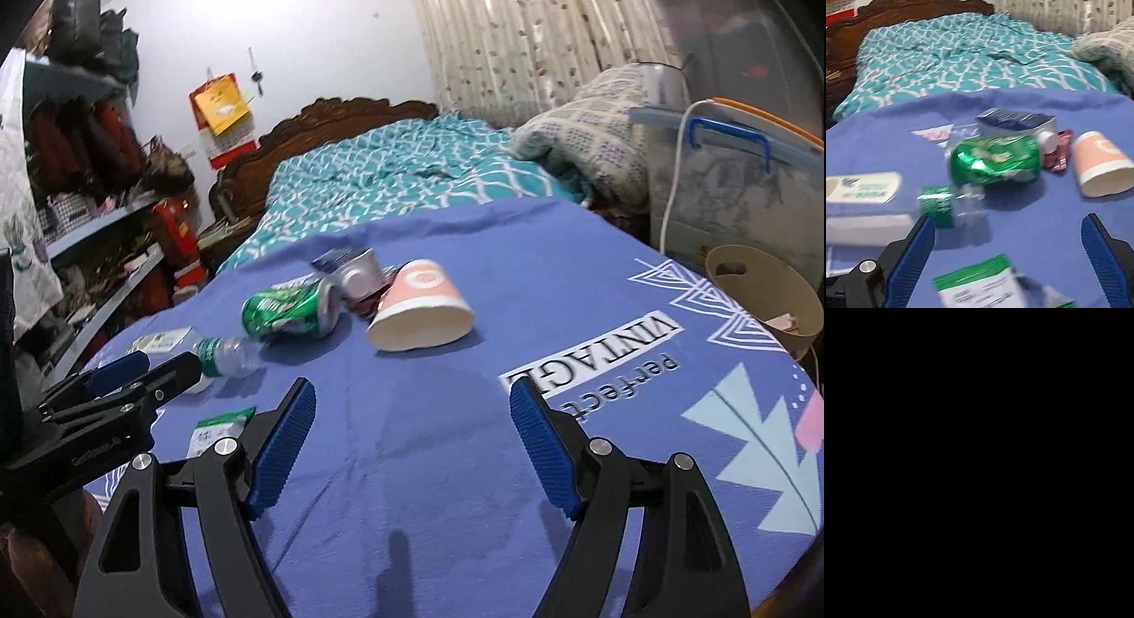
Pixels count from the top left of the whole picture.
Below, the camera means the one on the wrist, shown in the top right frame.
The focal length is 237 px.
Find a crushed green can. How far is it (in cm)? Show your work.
Location: (995, 159)
Opposite edges: (948, 163), (1040, 156)
Size in the image = √((1040 - 948)² + (163 - 156)²) = 92 px
True size ≈ 10.2 cm
Distance from the camera = focal length × true size / size in the image = 237 × 10.2 / 92 = 26.3 cm
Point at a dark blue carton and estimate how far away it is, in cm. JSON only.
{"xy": [1016, 123], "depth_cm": 33.0}
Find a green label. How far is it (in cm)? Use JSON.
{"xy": [947, 207], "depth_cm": 19.5}
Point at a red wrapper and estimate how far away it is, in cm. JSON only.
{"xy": [1060, 156], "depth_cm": 32.8}
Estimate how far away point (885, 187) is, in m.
0.18
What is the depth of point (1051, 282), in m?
0.18
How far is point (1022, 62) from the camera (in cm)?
102.5
